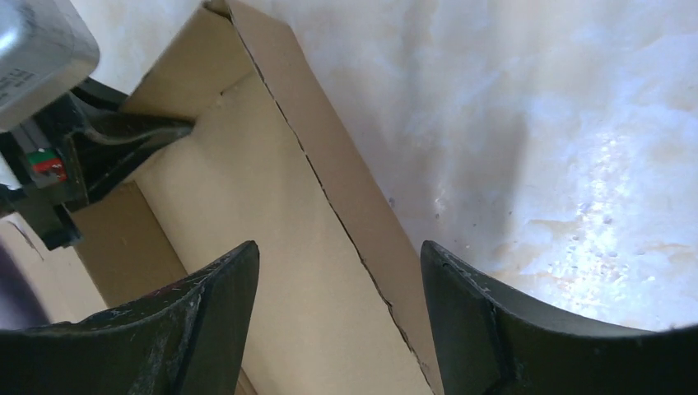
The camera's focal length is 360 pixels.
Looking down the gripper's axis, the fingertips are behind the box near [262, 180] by 7.9 centimetres.
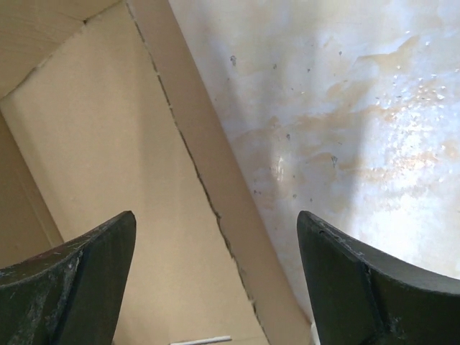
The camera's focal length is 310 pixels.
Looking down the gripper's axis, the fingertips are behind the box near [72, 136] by 9.9 centimetres.
